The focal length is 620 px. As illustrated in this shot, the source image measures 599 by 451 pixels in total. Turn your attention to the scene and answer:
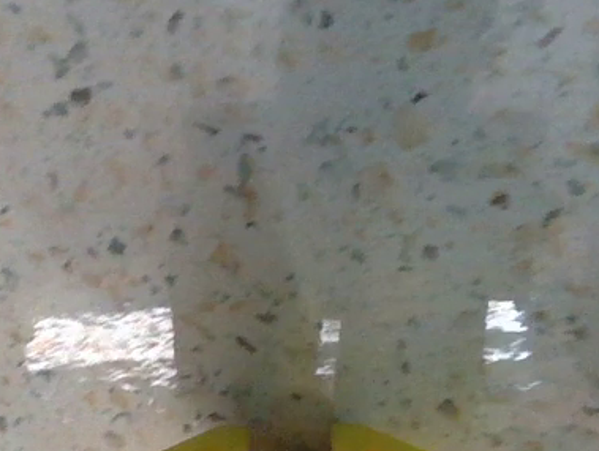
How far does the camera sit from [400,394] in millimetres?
89

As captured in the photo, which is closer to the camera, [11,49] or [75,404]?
[11,49]

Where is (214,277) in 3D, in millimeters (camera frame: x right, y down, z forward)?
(-12, 7, 83)

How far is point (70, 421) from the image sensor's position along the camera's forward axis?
3.81 inches

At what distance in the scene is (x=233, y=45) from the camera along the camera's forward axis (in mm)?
70

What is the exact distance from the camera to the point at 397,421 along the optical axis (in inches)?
3.57

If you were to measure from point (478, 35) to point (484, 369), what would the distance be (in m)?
0.045

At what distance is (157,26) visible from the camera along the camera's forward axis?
0.070m

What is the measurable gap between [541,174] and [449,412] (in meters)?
0.037

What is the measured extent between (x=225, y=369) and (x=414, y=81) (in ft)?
0.158

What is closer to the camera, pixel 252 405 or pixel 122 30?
pixel 122 30

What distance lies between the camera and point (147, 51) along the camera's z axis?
2.80 inches

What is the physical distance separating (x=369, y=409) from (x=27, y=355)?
5.2cm

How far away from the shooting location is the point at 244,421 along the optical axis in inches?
3.67

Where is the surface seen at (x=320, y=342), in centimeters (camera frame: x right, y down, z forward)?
(0.3, 1.6, 8.6)

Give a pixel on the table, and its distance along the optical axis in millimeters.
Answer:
[89,81], 73 millimeters

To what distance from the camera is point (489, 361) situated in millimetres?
85
